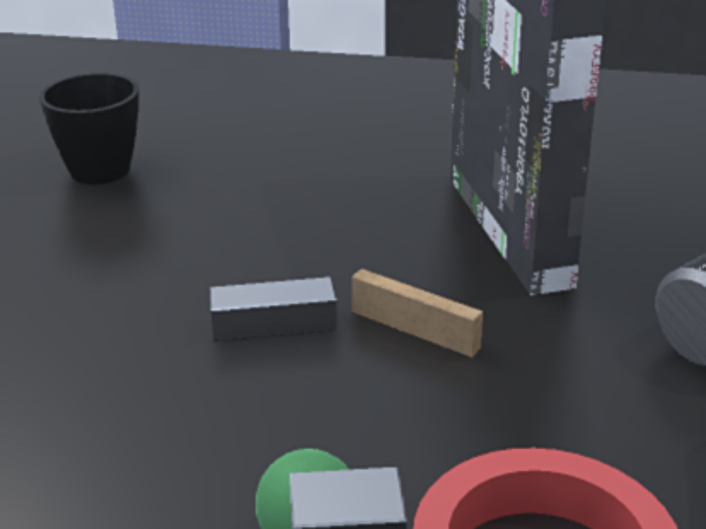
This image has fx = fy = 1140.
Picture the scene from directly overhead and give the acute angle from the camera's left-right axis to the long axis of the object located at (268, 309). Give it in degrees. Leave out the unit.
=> 8
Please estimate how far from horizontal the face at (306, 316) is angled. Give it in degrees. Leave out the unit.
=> 90
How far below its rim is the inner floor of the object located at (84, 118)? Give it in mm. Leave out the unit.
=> 55
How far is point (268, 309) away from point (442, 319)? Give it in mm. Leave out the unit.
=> 90
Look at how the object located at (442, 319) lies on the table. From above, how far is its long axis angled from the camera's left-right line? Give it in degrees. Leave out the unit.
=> 34
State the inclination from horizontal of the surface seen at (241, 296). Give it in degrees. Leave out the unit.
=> 0
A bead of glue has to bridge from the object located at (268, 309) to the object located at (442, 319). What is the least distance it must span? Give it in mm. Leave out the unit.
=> 10
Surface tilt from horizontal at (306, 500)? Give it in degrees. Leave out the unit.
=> 0
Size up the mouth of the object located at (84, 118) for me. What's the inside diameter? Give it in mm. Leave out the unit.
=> 58
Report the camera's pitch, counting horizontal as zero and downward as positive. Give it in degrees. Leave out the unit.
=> 32
